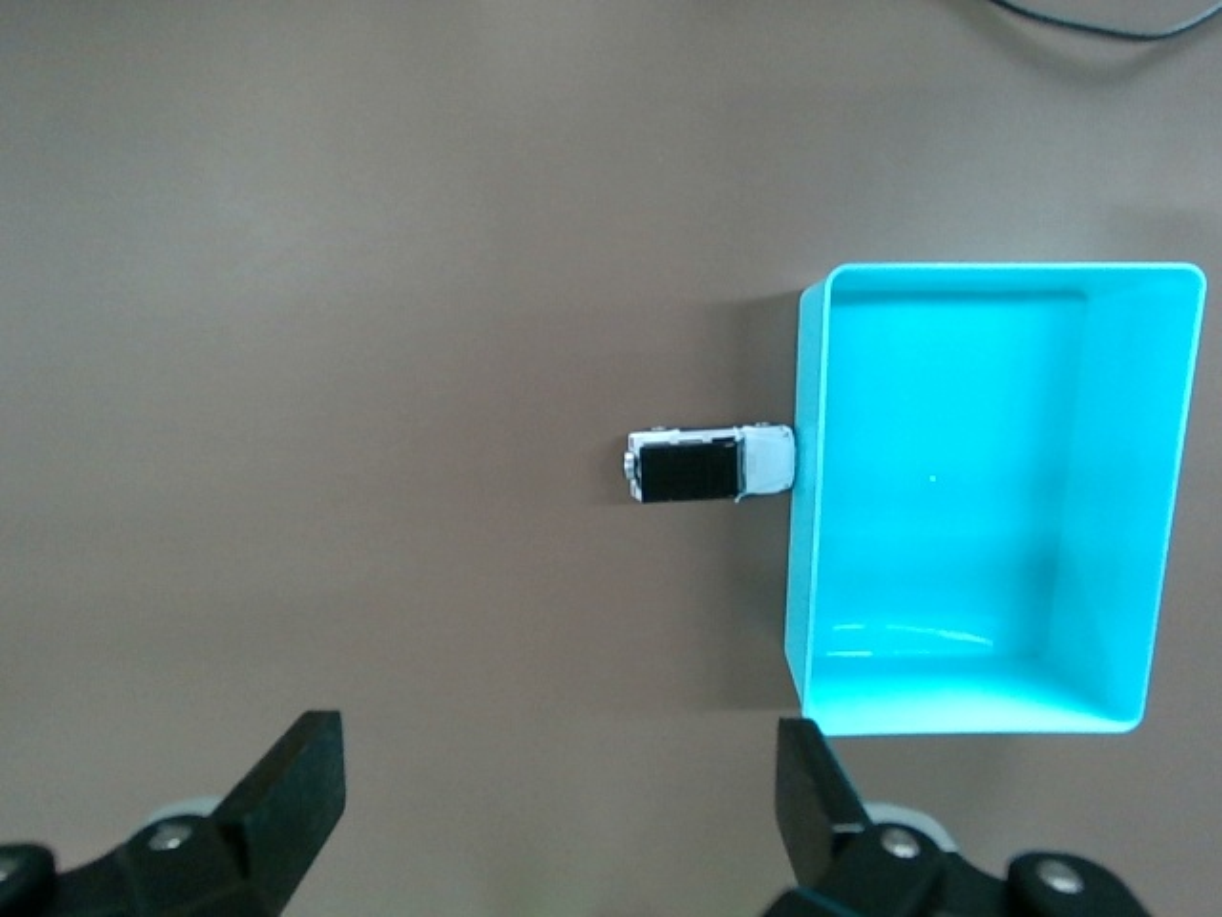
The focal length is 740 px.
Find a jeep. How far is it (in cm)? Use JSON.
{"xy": [711, 463], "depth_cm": 53.3}
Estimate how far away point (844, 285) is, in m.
0.523
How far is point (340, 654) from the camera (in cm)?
60.8
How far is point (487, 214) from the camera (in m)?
0.544
